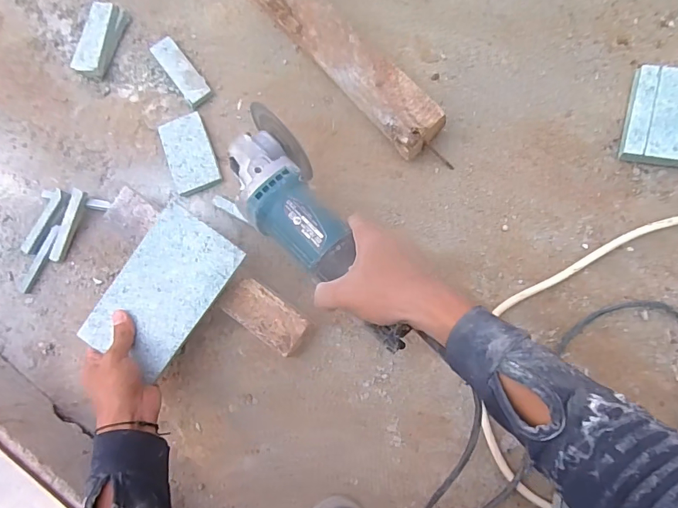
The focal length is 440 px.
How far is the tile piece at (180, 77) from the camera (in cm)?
58.2
